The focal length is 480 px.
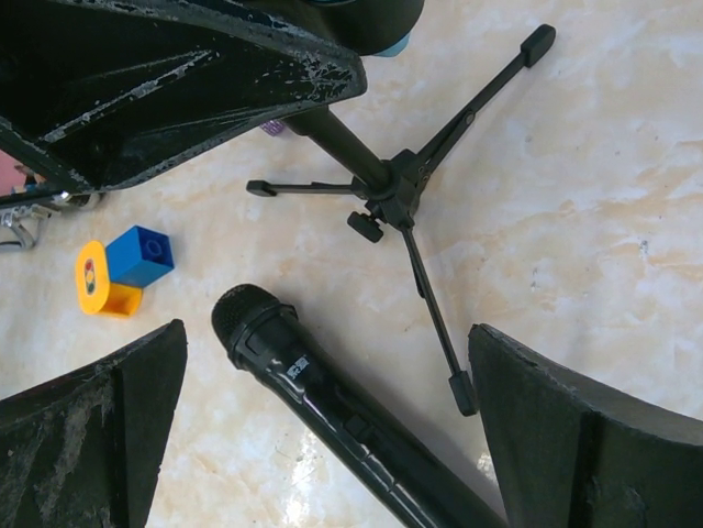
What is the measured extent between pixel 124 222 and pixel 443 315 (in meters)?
0.302

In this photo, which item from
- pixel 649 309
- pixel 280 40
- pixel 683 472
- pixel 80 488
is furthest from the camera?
pixel 649 309

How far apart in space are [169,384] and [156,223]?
11.77 inches

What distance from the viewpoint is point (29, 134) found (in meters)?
0.110

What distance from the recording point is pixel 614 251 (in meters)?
0.236

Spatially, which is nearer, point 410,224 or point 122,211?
point 410,224

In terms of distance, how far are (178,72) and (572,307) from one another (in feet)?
0.687

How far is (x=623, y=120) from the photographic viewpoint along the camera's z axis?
0.811ft

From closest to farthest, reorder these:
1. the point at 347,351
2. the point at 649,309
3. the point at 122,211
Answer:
1. the point at 649,309
2. the point at 347,351
3. the point at 122,211

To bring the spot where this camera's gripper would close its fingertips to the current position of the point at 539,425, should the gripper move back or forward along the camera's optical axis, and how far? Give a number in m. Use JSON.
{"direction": "back", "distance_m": 0.050}

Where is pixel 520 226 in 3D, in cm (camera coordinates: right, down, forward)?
(9.1, -2.1, 26.0)

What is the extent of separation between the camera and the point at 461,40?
30.2cm

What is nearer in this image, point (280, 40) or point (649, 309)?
point (280, 40)

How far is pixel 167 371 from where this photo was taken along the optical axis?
12.9 centimetres

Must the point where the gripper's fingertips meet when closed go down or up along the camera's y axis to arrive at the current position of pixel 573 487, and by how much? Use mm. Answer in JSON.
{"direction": "down", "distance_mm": 18}

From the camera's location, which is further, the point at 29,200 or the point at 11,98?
the point at 29,200

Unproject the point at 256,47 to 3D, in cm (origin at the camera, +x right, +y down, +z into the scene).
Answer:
(-2.1, -4.8, 10.6)

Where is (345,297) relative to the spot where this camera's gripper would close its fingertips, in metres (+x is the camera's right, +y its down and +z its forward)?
(0.004, 0.000, 0.151)

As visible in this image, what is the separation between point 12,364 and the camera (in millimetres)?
452

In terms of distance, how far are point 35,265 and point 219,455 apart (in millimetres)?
306

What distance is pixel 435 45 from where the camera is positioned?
30.9cm

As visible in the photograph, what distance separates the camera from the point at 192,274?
1.198 feet

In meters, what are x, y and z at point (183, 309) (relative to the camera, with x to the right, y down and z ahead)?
(-0.129, 0.035, 0.361)

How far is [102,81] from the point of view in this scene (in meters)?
0.111

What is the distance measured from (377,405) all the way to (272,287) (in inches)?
4.61

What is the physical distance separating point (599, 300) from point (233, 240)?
0.799 ft

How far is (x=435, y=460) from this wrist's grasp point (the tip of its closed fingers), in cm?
12.4
